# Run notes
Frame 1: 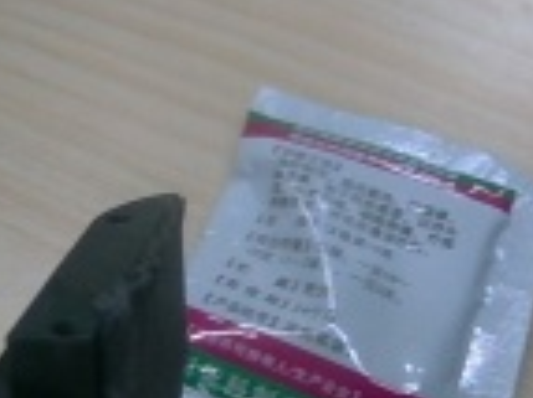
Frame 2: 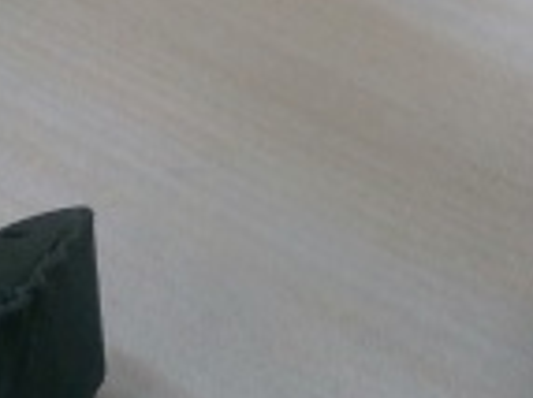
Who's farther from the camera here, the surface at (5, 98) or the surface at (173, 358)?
surface at (5, 98)
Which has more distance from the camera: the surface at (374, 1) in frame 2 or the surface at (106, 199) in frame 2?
surface at (374, 1) in frame 2
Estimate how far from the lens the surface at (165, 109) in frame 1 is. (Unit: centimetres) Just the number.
19
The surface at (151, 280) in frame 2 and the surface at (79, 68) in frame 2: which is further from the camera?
surface at (79, 68) in frame 2
